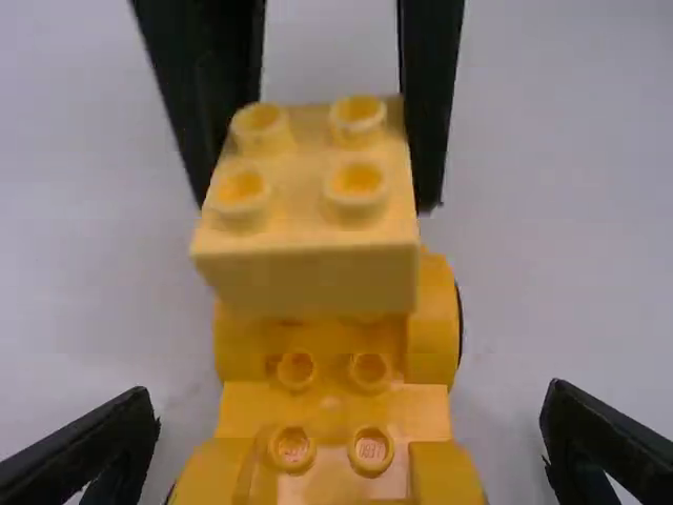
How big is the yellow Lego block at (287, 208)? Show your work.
Real span ≈ 3.0 cm
Opposite edges: (202, 212), (414, 204)
Span in pixels = √((414 - 202)² + (212 - 204)²) = 212 px
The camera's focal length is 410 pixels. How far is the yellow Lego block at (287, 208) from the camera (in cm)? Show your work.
Distance = focal length × real span / span in pixels = 410 × 3.0 / 212 = 5.8 cm
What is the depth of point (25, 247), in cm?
14.4
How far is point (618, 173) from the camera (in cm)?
16.4
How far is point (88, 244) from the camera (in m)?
0.144
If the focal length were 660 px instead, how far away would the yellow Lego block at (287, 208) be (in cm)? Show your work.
Distance = focal length × real span / span in pixels = 660 × 3.0 / 212 = 9.3 cm
